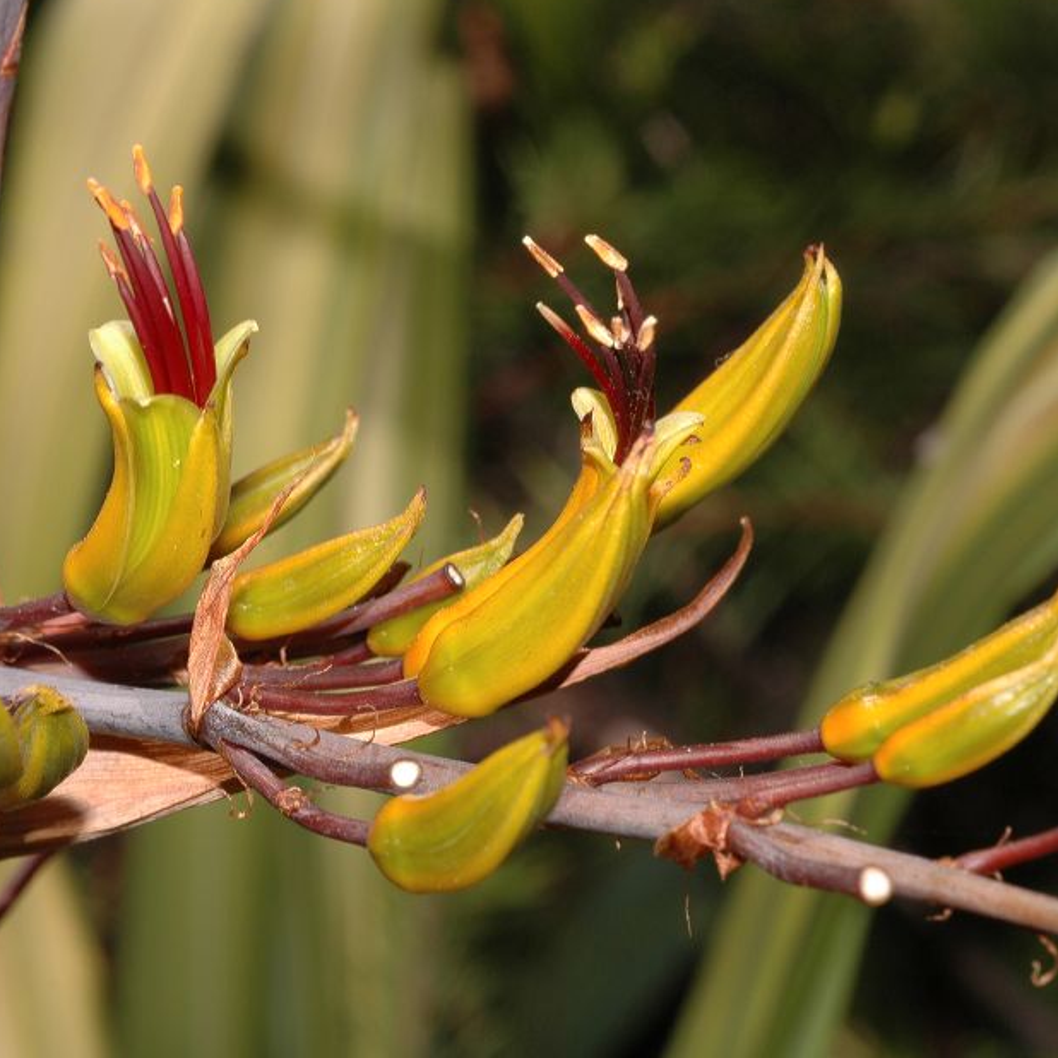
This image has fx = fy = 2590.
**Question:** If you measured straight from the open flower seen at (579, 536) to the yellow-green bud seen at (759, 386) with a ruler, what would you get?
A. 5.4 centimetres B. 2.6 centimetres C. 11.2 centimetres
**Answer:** B. 2.6 centimetres

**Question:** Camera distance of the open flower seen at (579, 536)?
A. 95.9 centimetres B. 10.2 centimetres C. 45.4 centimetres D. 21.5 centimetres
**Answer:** D. 21.5 centimetres

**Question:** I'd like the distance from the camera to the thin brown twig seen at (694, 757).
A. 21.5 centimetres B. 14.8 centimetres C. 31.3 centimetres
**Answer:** A. 21.5 centimetres

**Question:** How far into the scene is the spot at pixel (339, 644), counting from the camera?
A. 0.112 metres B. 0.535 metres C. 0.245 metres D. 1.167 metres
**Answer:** C. 0.245 metres

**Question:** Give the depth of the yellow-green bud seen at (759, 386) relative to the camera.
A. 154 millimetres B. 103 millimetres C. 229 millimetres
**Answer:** C. 229 millimetres

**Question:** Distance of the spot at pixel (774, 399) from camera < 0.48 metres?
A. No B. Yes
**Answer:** B. Yes

